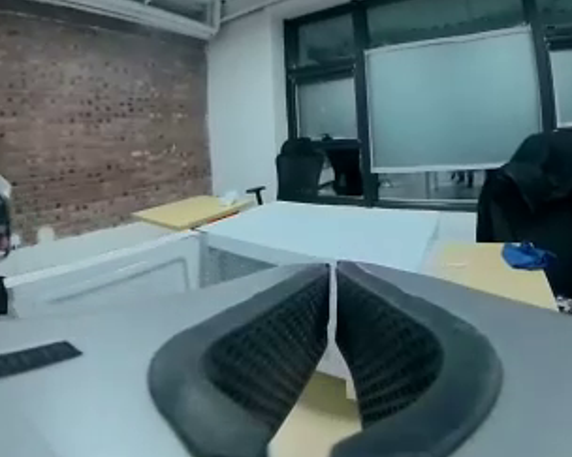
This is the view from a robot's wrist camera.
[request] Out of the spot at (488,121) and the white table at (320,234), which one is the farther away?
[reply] spot at (488,121)
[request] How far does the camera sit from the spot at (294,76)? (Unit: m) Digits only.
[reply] 3.03
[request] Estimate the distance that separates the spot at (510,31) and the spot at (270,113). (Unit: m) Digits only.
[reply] 2.66
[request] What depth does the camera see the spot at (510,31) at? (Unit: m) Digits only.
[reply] 1.61
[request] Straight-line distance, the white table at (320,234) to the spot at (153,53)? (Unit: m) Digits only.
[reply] 3.44
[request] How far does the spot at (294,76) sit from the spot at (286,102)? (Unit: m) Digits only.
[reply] 0.34
